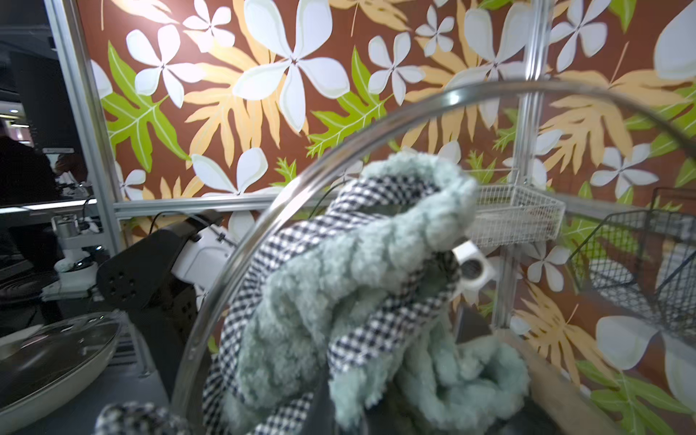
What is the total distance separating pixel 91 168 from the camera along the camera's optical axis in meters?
0.506

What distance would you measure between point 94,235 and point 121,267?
0.577 meters

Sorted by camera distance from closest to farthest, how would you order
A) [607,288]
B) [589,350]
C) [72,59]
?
1. [72,59]
2. [607,288]
3. [589,350]

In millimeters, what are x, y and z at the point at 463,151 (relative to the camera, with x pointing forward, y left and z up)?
(659, -317, 164)

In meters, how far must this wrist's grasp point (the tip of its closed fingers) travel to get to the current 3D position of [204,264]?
0.250

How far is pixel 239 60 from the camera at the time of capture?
529 mm

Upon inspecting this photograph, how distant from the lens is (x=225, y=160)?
569mm

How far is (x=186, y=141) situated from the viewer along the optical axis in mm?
548

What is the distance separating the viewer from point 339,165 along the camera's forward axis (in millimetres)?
101

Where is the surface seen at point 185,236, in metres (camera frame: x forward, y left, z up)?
(0.272, 0.179, -0.021)

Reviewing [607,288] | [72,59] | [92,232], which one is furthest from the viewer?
[92,232]

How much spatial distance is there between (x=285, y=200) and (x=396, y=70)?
1.996 feet

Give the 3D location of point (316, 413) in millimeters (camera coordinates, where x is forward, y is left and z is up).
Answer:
(64, 8, -48)

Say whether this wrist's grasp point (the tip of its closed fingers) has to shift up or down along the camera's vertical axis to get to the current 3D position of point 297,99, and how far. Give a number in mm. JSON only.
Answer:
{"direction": "up", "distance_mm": 303}

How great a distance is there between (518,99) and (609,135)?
8.96 inches

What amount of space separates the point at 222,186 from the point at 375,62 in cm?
45.2

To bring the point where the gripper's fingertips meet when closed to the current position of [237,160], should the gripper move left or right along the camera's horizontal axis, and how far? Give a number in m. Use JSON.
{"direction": "left", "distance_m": 0.256}

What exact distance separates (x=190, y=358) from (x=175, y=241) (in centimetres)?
20.1

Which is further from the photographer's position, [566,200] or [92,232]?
[92,232]

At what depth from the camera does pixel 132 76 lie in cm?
50.7

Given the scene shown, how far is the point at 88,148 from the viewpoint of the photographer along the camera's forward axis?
1.633ft

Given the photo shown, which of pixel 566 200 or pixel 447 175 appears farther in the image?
pixel 566 200

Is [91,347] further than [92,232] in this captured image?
No

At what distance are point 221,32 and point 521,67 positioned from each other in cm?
72.5

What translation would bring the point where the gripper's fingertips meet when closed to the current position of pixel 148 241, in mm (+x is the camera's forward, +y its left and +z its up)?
(172, 218, 25)

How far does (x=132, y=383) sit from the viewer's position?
592mm

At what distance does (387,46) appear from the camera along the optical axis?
1.867 feet
